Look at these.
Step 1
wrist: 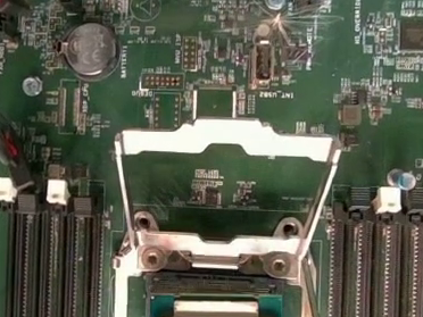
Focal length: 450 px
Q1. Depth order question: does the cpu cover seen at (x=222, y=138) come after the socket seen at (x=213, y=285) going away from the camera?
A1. no

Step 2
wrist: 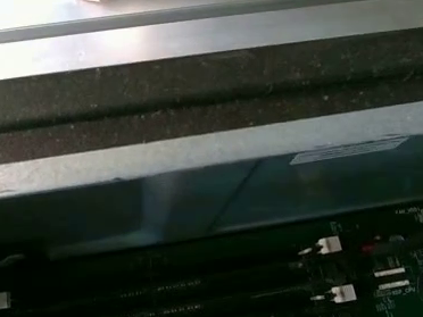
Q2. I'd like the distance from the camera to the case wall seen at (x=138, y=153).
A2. 67 millimetres

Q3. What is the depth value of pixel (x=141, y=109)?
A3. 69 millimetres

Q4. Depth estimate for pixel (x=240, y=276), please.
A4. 209 millimetres

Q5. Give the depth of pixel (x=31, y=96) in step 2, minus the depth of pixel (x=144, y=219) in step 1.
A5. -108 millimetres

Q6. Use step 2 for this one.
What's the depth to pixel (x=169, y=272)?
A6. 205 millimetres

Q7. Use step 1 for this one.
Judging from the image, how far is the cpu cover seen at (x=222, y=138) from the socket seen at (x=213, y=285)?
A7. 65 millimetres

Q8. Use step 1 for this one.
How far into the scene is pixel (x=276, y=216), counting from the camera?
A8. 175 millimetres

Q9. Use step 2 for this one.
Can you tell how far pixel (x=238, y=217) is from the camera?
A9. 185 millimetres

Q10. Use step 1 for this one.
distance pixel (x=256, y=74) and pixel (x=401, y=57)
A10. 57 millimetres

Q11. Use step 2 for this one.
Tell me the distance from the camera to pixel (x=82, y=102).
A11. 67 millimetres

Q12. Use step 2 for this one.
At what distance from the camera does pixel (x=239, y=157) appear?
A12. 70 millimetres

